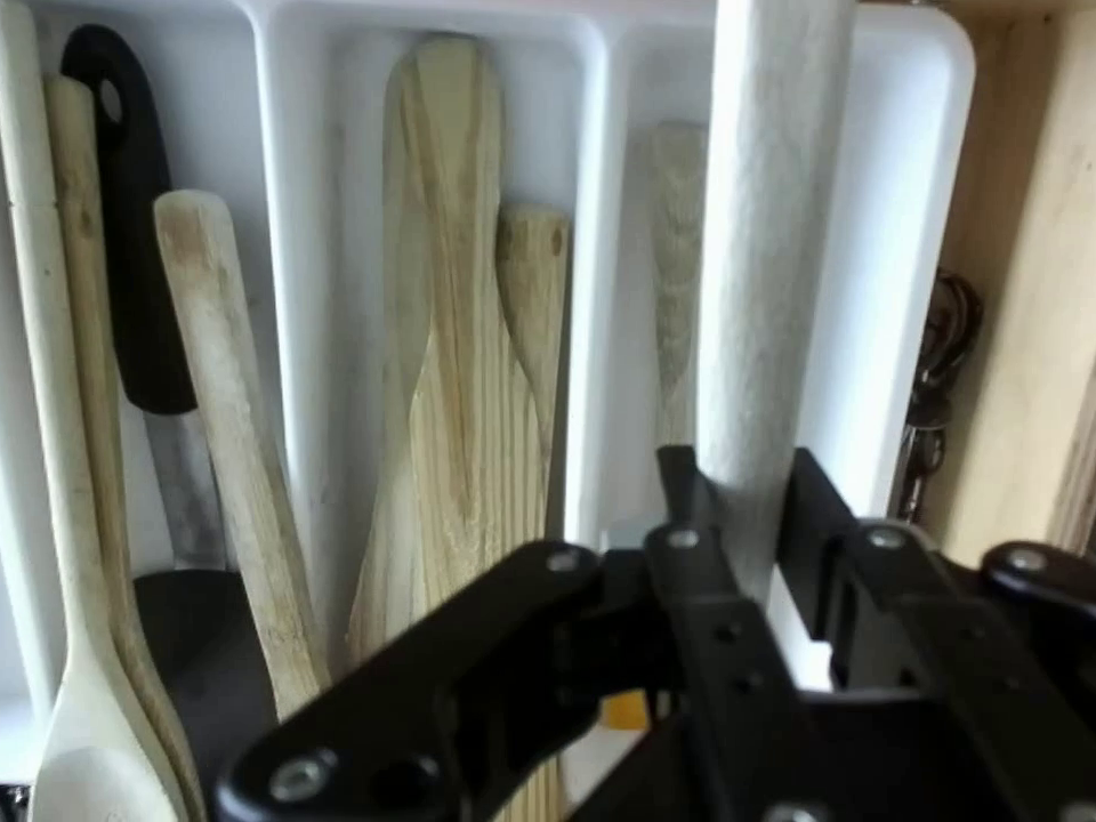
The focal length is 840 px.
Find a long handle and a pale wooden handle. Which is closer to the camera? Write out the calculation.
Long handle: at (782, 38), depth: about 12.1 cm
Pale wooden handle: at (193, 220), depth: about 25.2 cm
Compare the depths: 12.1 < 25.2
Closer: long handle
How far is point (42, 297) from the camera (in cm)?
24.2
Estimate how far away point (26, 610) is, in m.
0.283
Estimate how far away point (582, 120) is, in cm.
26.3
